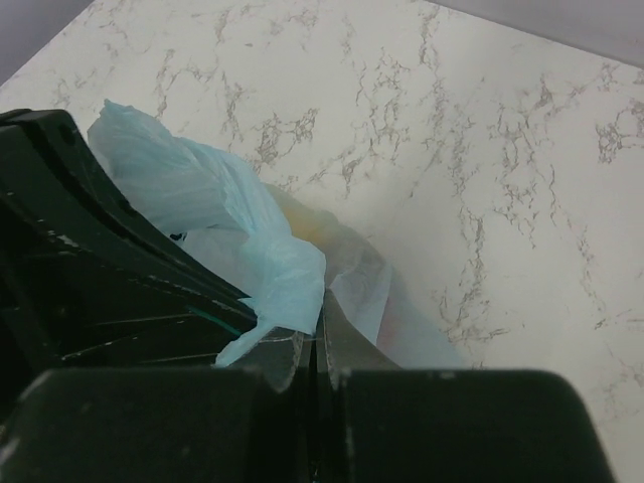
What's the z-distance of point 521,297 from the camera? 359 mm.
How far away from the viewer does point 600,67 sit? 442 mm.
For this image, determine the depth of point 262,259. 152 mm.
